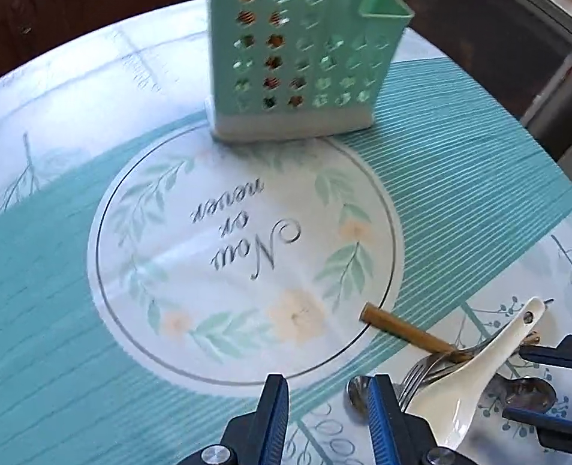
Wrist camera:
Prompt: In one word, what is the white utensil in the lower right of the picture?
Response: Spoon

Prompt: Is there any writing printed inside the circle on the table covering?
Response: Yes, there is cursive writing inside the circle.

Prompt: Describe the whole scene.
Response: A table is covered with a teal and white cloth that has a circular leaf-and-flower design with upside-down lettering. A mint-green holder with holes stands at the top, and a cluster of utensils lies at the lower right. Dark gripper fingers reach in from the bottom and right edges.

Prompt: Tell me how far into the scene the white ceramic spoon @ (468, 377) sits, measured from the camera. Answer in cm. Digits only.
Response: 17.7

Prompt: Need the farther of the green perforated holder @ (306, 37) and the spot at (560, 236) from the camera.
Response: spot at (560, 236)

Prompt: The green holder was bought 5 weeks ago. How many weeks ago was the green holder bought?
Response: The green holder was bought 5 weeks ago.

